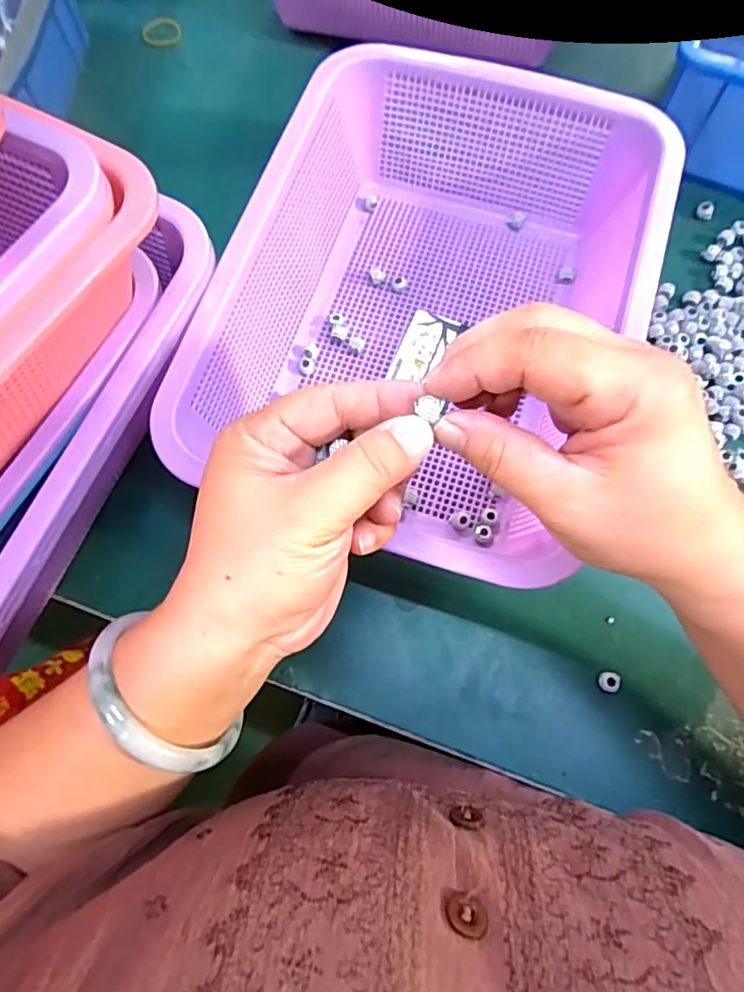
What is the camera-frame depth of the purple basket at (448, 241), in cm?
34.3
